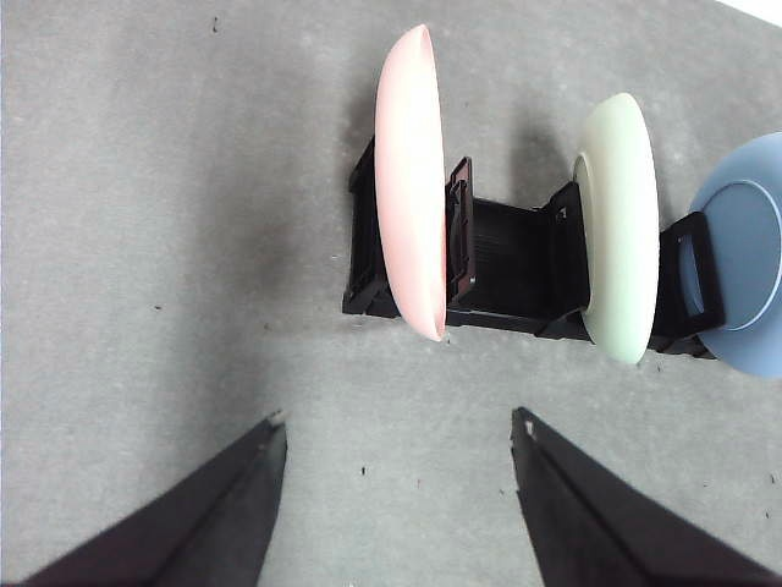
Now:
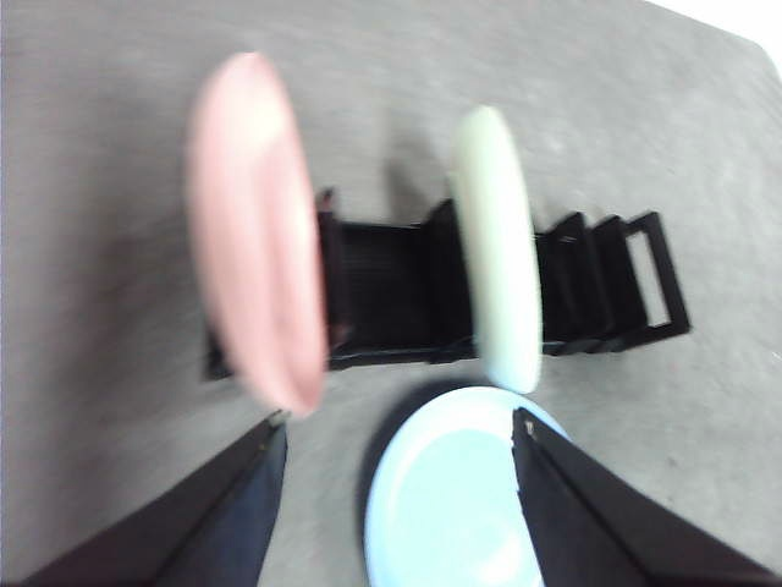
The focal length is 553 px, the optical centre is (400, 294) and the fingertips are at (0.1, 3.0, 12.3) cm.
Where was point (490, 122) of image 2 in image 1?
[628, 106]
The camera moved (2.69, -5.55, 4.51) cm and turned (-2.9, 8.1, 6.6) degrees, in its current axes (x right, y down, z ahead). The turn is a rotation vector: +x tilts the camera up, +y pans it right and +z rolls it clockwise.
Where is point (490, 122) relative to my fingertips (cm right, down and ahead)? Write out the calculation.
In image 1: (628, 106)
Lens distortion: small
Corrected for the turn = (628, 106) rotated by (2.9, -8.1, -6.6) degrees = (521, 63)
Parallax in y = 63 - 122 = -59 px
Pixels from centre = 63 - 294 = -231 px
Depth = (focal length × move down - pixels from centre × move ahead) / parallax = (553 × (-5.55) - (-231) × 4.51) / (-59) = (-3069.15 - (-1041.81)) / (-59) = -2027.34 / (-59) = 34.4 cm
Right of the camera = (x - centre x) × depth / focal length = (490 - 400) × 34.4 / 553 = 5.6 cm
Down from the camera = (y - centre y) × depth / focal length = (122 - 294) × 34.4 / 553 = -10.7 cm
From the fingertips = (right, down, depth) - fingertips = (5.6, -10.7, 34.4) - (0.1, 3.0, 12.3) = (5.5, -13.7, 22.1) cm
Would closing now pinch that exact spot? no
